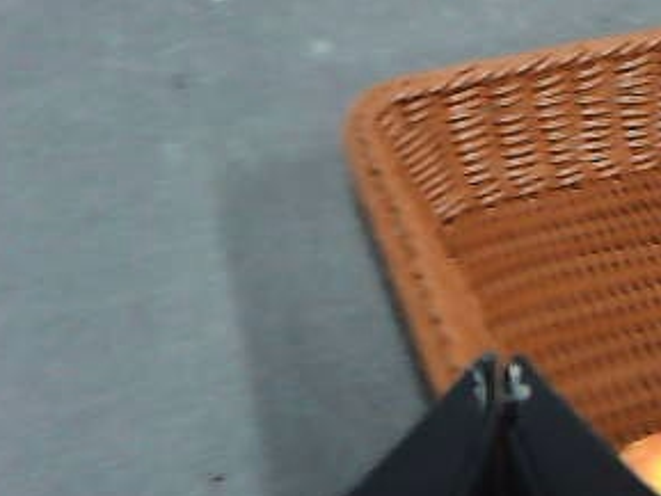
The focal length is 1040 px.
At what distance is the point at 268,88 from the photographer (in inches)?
21.53

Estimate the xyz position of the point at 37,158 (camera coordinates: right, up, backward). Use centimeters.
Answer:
(-13.6, 4.3, -52.1)

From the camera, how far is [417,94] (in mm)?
427

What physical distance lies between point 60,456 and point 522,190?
20.9 cm

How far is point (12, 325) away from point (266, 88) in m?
0.178

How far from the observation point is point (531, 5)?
0.581m

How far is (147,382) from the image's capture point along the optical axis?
415 mm

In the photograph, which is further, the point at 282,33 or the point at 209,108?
the point at 282,33

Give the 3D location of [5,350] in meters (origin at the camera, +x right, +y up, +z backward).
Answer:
(-0.124, -0.039, -0.434)

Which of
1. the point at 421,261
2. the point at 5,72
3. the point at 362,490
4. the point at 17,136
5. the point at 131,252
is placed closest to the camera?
the point at 362,490

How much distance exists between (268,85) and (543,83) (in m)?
0.168

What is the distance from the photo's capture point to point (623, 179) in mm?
448

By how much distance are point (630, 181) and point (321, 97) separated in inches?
6.70

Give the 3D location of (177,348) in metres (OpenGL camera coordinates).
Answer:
(-0.059, -0.039, -0.426)

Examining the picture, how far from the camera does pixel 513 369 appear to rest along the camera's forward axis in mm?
125

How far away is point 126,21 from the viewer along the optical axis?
1.987 feet

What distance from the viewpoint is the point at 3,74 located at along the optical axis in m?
0.577

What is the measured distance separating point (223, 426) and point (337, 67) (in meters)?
0.230

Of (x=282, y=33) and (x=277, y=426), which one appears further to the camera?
(x=282, y=33)

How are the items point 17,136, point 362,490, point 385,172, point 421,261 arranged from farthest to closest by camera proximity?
point 17,136, point 385,172, point 421,261, point 362,490

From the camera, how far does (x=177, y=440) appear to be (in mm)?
395

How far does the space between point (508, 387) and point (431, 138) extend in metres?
0.323
